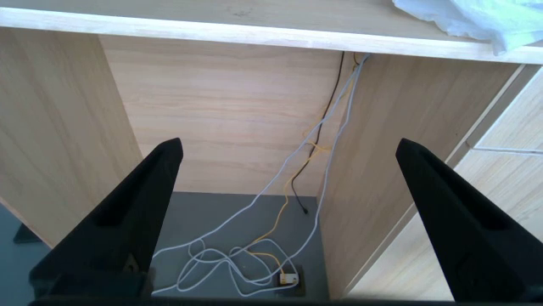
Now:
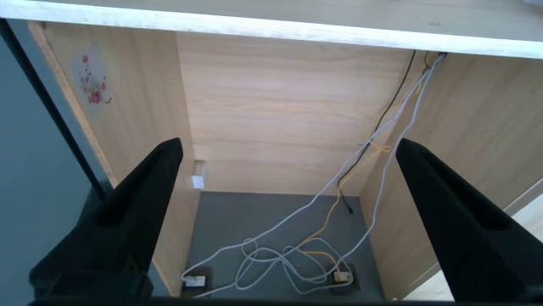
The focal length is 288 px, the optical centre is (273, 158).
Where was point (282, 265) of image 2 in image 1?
[228, 267]
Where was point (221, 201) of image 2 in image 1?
[174, 201]
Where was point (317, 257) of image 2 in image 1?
[264, 259]
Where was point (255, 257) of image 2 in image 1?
[201, 258]
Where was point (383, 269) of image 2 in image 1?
[330, 271]
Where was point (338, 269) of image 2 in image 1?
[282, 271]
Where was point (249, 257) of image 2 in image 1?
[194, 258]
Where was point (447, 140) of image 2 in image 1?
[371, 139]
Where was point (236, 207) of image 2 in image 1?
[188, 207]
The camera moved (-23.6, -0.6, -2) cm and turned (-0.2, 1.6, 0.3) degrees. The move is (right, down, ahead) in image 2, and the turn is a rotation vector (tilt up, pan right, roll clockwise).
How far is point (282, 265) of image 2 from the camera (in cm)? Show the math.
Match in image 1: (228, 267)
Lens distortion: small
Without the rotation = (228, 267) rotated by (0.2, -1.6, -0.3) degrees = (220, 267)
Shift in x = 220 - 282 = -62 px
Pixels from centre = 220 - 273 = -53 px
Depth = (focal length * move right - pixels from centre * move ahead) / shift = (288 * (-23.6) - (-53) * (-2)) / (-62) = (-6796.8 - 106) / (-62) = -6902.8 / (-62) = 111.3 cm
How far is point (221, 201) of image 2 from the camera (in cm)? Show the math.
Match in image 1: (174, 201)
Lens distortion: small
Without the rotation = (174, 201) rotated by (0.2, -1.6, -0.3) degrees = (165, 201)
Shift in x = 165 - 221 = -56 px
Pixels from centre = 165 - 273 = -108 px
Depth = (focal length * move right - pixels from centre * move ahead) / shift = (288 * (-23.6) - (-108) * (-2)) / (-56) = (-6796.8 - 216) / (-56) = -7012.8 / (-56) = 125.2 cm
